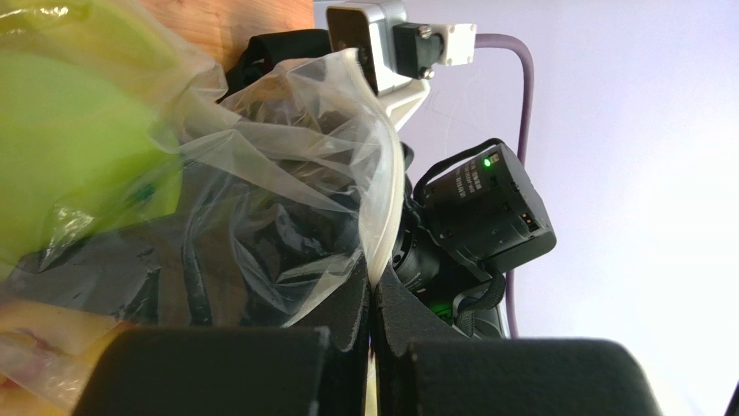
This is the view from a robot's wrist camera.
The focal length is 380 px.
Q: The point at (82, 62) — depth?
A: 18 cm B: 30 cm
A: A
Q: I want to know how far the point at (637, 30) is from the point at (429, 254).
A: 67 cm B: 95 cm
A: A
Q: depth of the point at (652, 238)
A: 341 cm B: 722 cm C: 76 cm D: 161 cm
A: C
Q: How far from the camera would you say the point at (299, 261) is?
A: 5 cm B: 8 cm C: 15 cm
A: C
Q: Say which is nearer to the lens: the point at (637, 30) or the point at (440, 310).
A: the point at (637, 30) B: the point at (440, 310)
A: B
